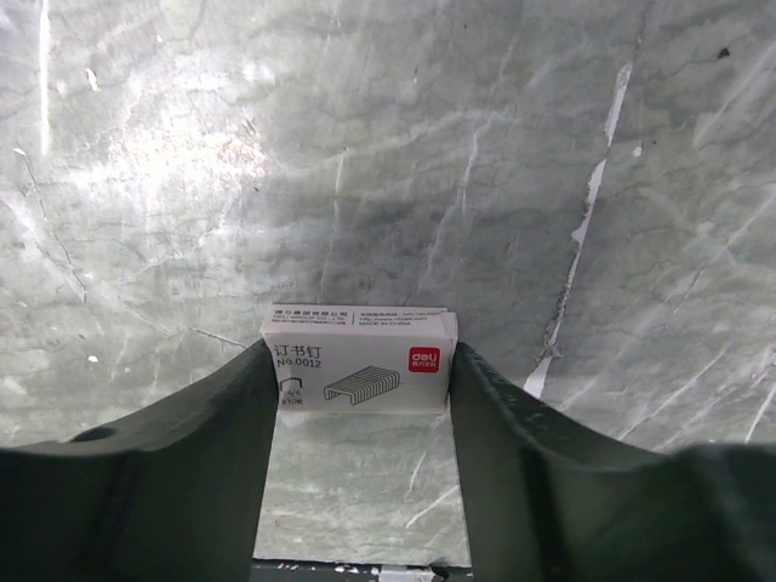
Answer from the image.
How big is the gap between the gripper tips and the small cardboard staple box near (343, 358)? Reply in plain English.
The small cardboard staple box sits 2 cm from the gripper's fingertips.
